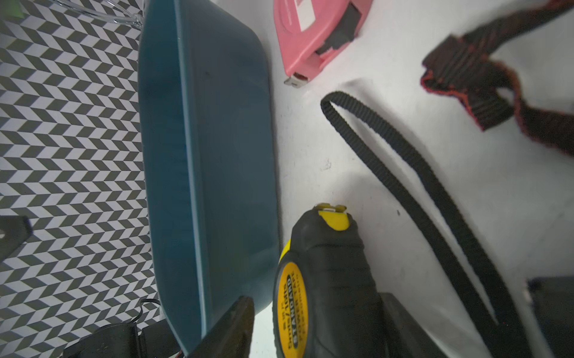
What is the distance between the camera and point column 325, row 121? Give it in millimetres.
Its depth is about 119 millimetres.
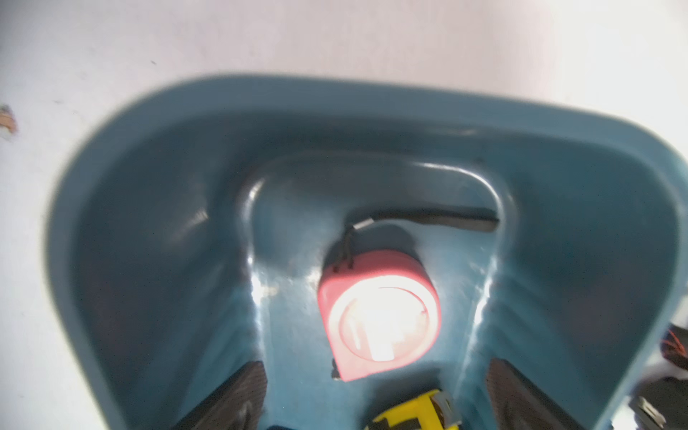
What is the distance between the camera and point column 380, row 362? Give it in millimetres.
Its depth is about 131 millimetres.
